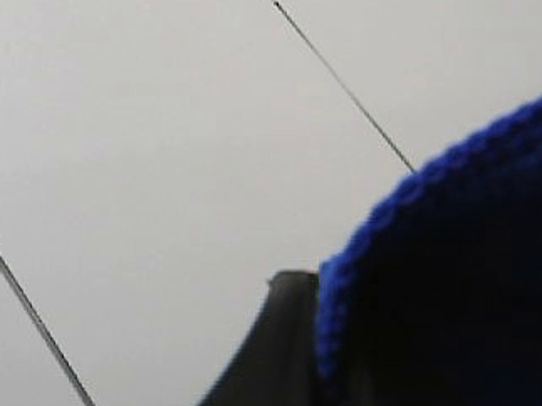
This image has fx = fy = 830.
The spot at (x=497, y=61): less than 200 cm from camera? Return a boolean.
=> true
What's the depth to the spot at (x=380, y=69), in centimeters?
=> The camera is 87.3 cm from the spot at (x=380, y=69).
How far off is the spot at (x=64, y=0) from whoever took this picture, in centimeters?
=> Approximately 84.7 cm.
If I drew a straight line from the spot at (x=497, y=61) to the spot at (x=175, y=188), how long would it be, in centimeters?
=> Looks like 37.8 cm.
distance camera the spot at (x=338, y=161)
Answer in centimeters.
=> It's roughly 84.2 cm from the lens.
please estimate depth for the spot at (x=175, y=188)
Answer in centimeters.
=> Roughly 80.9 cm from the viewpoint.
Depth of the spot at (x=383, y=83) from the viewer, in centimeters?
=> Depth: 87.0 cm.
Based on this photo, what's the distance between the spot at (x=64, y=0) and the spot at (x=383, y=83), in centimeters?
=> It comes to 34.1 cm.
